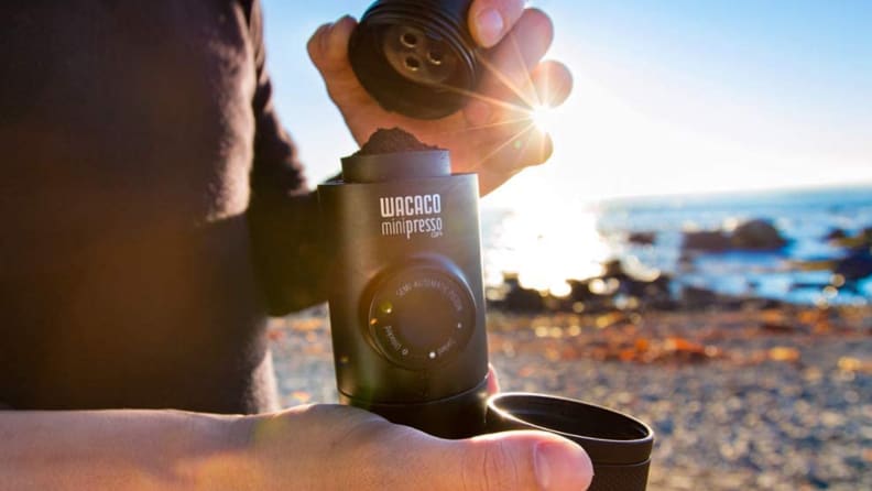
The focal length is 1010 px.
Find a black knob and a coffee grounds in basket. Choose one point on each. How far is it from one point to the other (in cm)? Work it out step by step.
Black knob: at (421, 317), depth ≈ 40.7 cm
Coffee grounds in basket: at (392, 142), depth ≈ 41.1 cm
Gap in the image plane ≈ 7.2 cm
Depth gap = 41.1 − 40.7 = 0.4 cm
Distance = √(gap in the image plane² + depth gap²) = √(7.2² + 0.4²) = 7.2 cm
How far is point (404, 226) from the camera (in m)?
0.40
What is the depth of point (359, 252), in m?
0.41
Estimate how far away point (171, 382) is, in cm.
47.5
